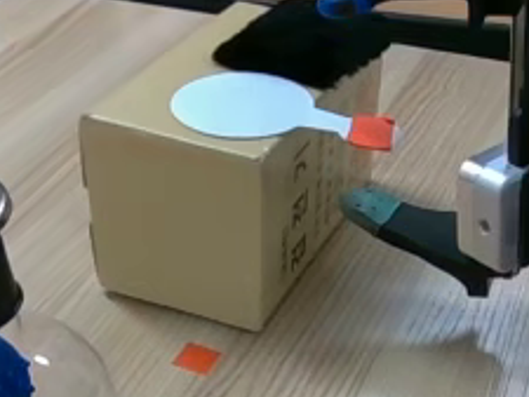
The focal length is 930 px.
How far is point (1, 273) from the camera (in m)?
0.30
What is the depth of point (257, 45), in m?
0.49
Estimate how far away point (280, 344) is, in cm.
47.9
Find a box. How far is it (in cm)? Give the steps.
Pixel: (208, 226)
Opposite edges: (132, 81), (288, 288)
Span in pixels = √((288 - 132)² + (288 - 81)²) = 259 px
Actual span ≈ 13.2 cm
Depth = focal length · actual span / span in pixels = 930 · 13.2 / 259 = 47.4 cm
